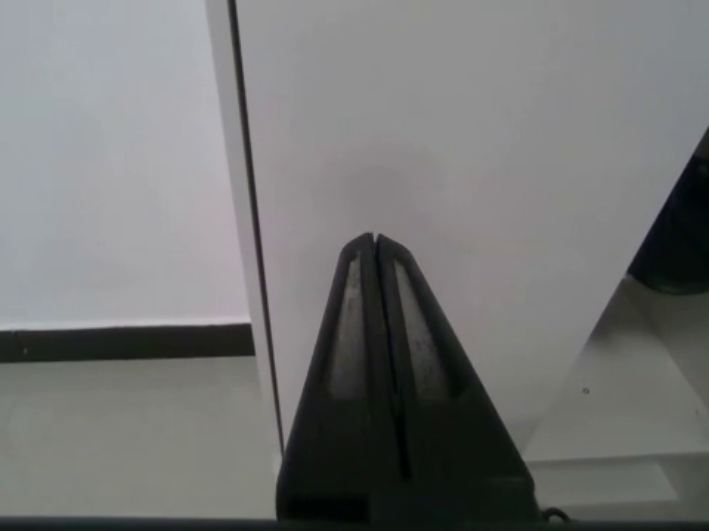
| point 27,61 depth estimate | 50.1 cm. |
| point 80,384 observed depth | 75.2 cm. |
| point 257,124 camera range | 24.6 cm. |
| estimated depth of point 671,208 | 51.3 cm. |
| point 681,24 depth estimate | 24.6 cm. |
